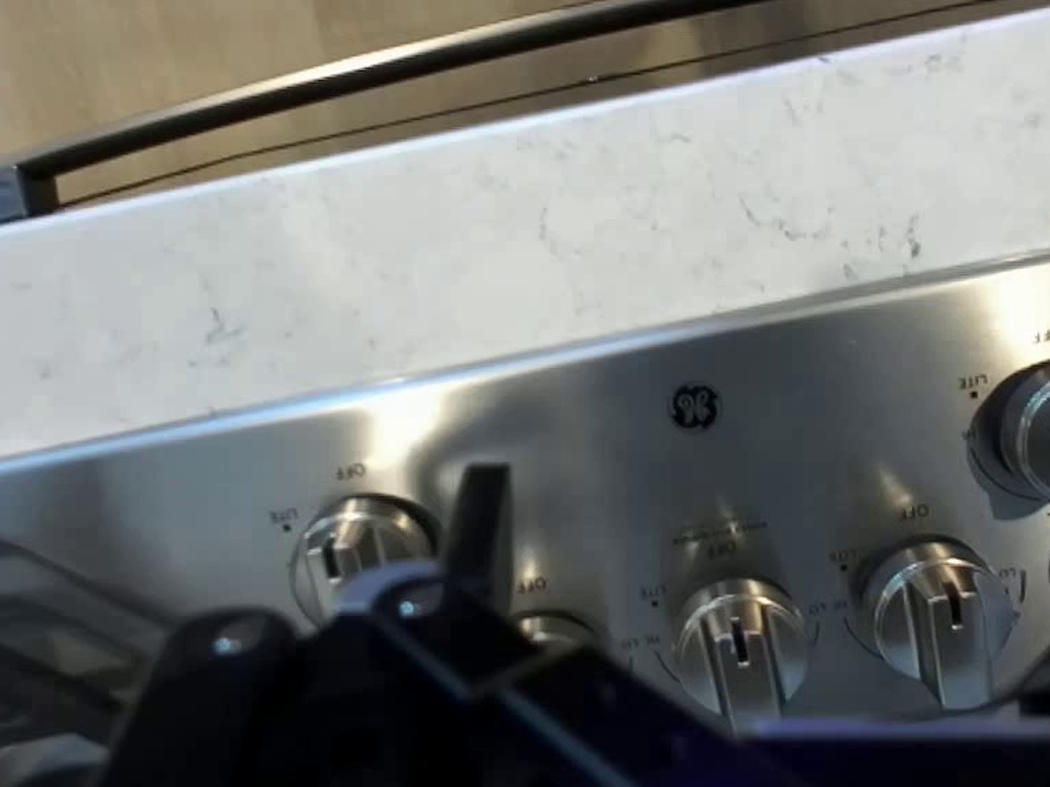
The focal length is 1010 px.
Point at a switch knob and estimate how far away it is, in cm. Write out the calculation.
Location: (744, 637)
Opposite edges: (685, 603), (797, 689)
Span in pixels = sqrt((797 - 685)^2 + (689 - 603)^2) = 141 px
True span: about 4.2 cm
Distance = focal length * true span / span in pixels = 1010 * 4.2 / 141 = 30.1 cm
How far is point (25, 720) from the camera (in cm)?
33.2
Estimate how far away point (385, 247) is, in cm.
30.4
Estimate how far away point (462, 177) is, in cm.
29.9
